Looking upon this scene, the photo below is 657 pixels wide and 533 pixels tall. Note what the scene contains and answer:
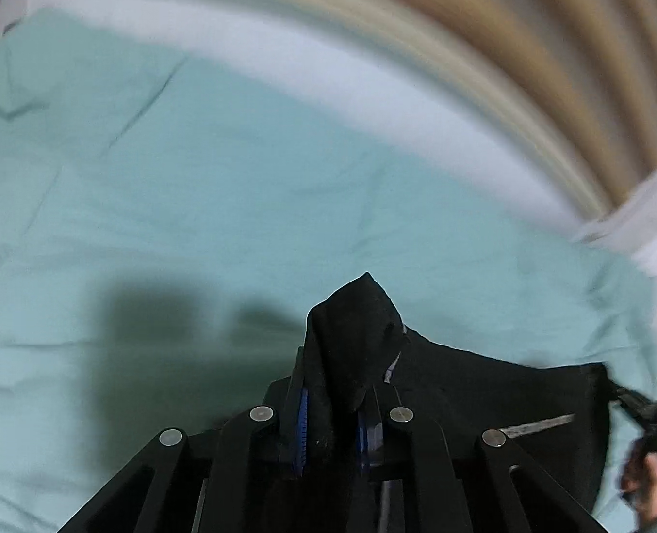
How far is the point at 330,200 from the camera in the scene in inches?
14.04

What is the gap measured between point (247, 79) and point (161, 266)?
0.969 feet

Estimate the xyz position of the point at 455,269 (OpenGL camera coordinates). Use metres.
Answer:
(0.184, -0.004, -0.410)

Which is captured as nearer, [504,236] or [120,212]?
[120,212]

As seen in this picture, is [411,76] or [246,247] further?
[411,76]

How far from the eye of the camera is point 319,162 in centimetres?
37.6

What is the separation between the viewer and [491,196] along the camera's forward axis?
0.533m

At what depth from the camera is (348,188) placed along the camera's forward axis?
14.91 inches

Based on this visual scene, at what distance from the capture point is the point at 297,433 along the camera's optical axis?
7.2cm

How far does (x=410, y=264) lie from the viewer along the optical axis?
0.373 m

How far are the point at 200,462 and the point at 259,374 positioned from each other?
173 millimetres

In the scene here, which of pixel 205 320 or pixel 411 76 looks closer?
pixel 205 320

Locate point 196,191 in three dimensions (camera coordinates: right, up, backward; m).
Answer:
(-0.139, 0.080, -0.288)

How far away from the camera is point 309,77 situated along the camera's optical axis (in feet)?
1.391

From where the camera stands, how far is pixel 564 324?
479mm

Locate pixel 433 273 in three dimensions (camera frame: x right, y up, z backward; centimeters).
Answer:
(13.9, -0.8, -38.6)

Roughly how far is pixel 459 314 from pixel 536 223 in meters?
0.408

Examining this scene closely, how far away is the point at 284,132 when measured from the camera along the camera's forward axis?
366mm

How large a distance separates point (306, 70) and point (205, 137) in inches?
8.74

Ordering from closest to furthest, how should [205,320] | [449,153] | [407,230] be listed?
[205,320] < [407,230] < [449,153]

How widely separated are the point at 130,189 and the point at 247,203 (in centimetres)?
12.9

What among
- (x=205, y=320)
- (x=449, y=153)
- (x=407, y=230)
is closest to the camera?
(x=205, y=320)
